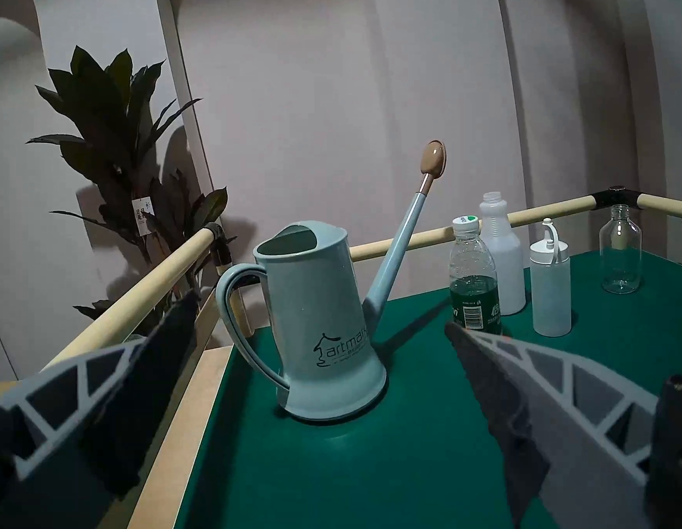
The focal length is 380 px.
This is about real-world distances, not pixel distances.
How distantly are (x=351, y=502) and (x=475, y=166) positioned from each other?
4.679 feet

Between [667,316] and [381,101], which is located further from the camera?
[381,101]

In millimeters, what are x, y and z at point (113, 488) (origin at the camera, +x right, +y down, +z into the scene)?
(-46, 47, 71)

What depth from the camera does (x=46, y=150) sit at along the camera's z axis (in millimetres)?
1443

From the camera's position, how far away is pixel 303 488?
362 mm

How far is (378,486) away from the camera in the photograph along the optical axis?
0.350 m

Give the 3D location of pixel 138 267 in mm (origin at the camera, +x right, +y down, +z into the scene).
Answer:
(-810, 22, 1458)

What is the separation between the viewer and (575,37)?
1593mm

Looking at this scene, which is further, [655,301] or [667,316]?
[655,301]

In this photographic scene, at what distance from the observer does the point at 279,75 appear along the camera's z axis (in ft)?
4.909

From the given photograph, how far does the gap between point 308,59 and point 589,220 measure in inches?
62.98

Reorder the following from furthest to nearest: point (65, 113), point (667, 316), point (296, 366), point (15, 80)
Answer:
point (15, 80) → point (65, 113) → point (667, 316) → point (296, 366)

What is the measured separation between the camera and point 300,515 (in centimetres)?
33.3

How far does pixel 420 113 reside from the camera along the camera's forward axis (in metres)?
1.425

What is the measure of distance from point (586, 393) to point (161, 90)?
1.551m

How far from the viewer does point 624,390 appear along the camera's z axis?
67 mm

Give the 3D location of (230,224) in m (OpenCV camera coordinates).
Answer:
(-0.490, -0.173, 1.654)

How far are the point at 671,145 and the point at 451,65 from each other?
3.967ft

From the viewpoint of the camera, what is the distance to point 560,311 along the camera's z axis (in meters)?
0.496

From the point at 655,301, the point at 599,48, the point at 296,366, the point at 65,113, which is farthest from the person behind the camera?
the point at 599,48

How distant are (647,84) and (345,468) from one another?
2.191 metres

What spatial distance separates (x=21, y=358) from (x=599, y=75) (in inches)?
127.89

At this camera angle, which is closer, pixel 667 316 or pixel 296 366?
pixel 296 366
